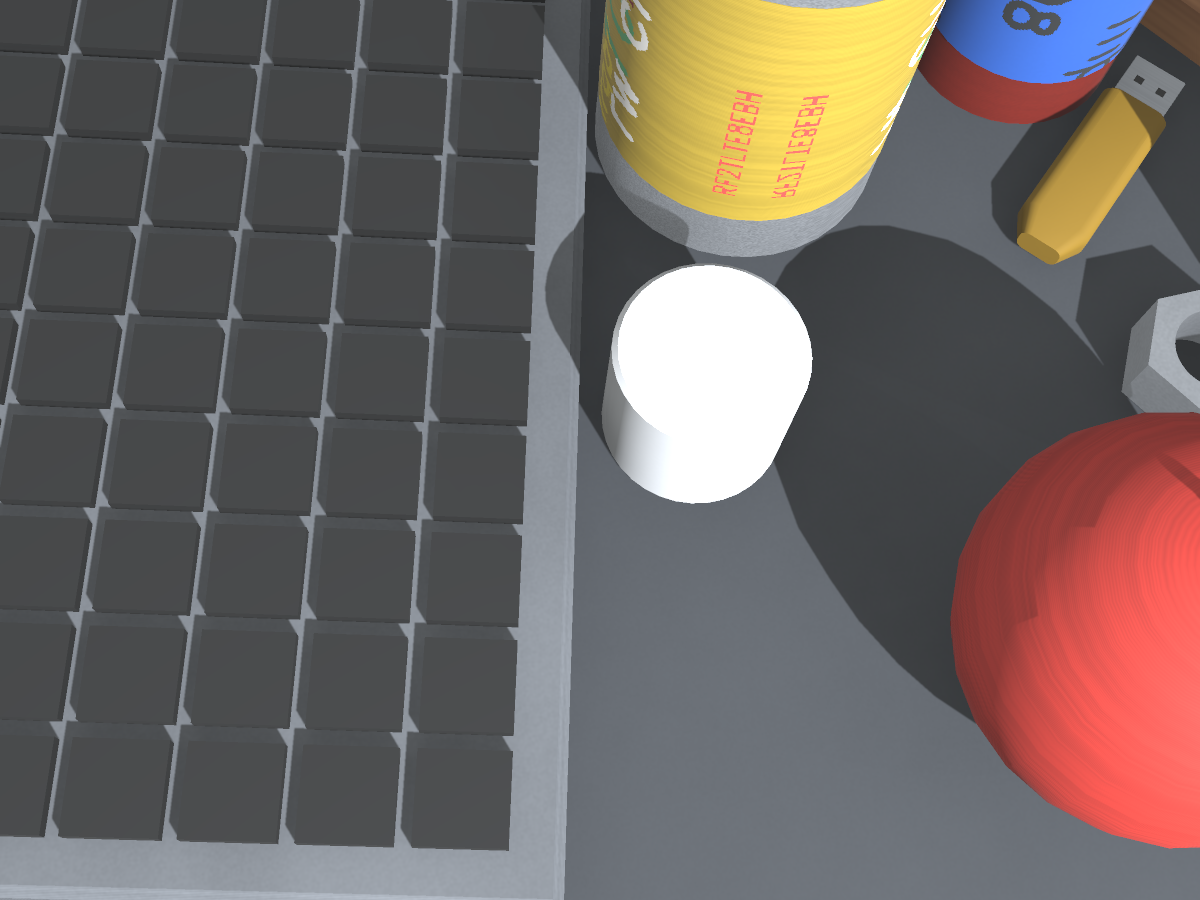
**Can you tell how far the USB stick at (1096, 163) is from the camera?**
30.4 centimetres

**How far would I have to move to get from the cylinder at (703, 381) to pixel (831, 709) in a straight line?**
6.6 centimetres

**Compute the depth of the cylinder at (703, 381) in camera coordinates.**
25.5 centimetres

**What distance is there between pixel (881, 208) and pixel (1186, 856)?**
14.0 centimetres

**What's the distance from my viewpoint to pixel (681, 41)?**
24.5 centimetres

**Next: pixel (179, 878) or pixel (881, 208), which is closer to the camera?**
Pixel (179, 878)

